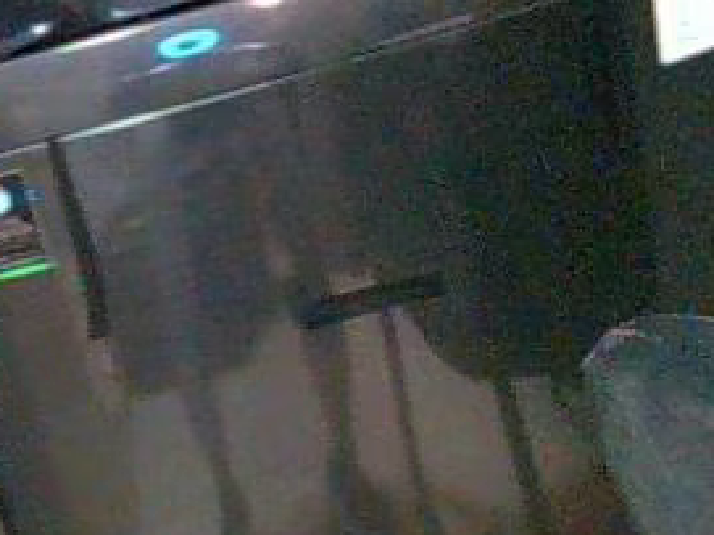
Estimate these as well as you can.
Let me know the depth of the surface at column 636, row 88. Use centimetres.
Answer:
58.0 centimetres.
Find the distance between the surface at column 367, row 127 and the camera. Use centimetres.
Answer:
54.8 centimetres.
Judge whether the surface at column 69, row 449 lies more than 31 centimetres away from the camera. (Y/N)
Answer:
Y.
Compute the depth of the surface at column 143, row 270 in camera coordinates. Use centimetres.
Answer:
54.0 centimetres.
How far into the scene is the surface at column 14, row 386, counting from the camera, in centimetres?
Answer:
54.1 centimetres.
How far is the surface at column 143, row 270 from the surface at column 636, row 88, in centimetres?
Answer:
26.9 centimetres.
